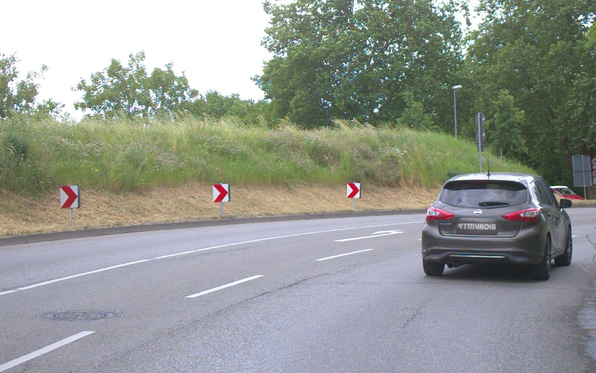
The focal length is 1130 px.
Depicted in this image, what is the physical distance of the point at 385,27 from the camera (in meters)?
71.0

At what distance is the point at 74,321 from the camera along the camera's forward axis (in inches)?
438

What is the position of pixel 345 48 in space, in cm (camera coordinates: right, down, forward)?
(283, -821, 6786)

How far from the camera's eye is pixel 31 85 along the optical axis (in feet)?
184

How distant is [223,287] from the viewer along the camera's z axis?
47.6 feet

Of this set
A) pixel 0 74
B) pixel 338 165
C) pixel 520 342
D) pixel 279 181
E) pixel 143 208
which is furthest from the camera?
pixel 0 74

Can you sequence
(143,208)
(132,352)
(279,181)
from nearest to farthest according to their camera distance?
(132,352) < (143,208) < (279,181)

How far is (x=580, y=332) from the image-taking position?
35.9ft

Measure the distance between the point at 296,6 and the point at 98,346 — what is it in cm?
6528

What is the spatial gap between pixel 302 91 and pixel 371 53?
5.56 meters

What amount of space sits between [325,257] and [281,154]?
20766 millimetres

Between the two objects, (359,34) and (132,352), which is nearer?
(132,352)

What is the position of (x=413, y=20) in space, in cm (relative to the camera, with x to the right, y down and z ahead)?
(756, -1081, 7431)

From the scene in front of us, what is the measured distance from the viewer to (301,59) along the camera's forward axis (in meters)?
68.3

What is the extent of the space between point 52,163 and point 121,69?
32857 millimetres

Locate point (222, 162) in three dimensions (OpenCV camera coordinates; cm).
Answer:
(-246, -77, 3690)

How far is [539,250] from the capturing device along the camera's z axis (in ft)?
49.4

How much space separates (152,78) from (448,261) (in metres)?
51.7

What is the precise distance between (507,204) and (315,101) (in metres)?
53.5

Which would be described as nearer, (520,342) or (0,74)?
(520,342)

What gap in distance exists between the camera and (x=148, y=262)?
1808cm

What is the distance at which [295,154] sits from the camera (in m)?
40.8

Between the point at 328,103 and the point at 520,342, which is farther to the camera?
the point at 328,103
